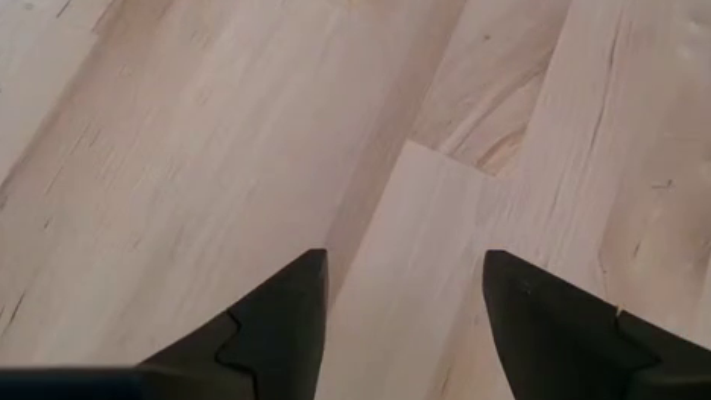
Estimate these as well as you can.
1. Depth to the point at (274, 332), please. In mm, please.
69
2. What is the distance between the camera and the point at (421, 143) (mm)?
210
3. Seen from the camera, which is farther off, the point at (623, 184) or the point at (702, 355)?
point at (623, 184)
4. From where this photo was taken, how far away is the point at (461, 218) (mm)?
204
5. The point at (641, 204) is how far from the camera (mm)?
211
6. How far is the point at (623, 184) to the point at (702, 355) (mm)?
171
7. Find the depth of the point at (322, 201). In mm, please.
202
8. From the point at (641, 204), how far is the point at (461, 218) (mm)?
81
